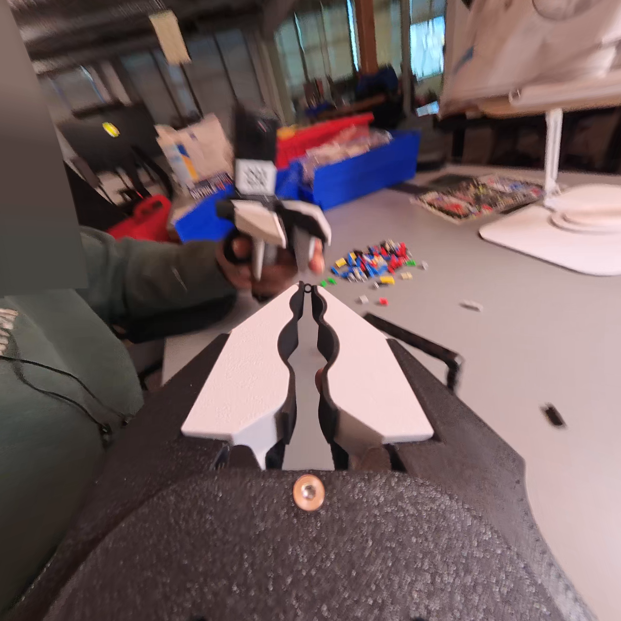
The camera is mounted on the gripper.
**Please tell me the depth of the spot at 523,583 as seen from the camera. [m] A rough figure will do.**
I'd say 0.04 m.

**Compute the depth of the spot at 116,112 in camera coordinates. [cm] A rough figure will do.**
The spot at 116,112 sits about 456 cm away.

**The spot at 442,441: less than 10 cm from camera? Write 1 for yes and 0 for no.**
1

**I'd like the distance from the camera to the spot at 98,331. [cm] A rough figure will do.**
The spot at 98,331 sits about 31 cm away.

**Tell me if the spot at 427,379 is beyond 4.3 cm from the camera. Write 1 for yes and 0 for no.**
1

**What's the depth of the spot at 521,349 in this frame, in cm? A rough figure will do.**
It's about 23 cm away.

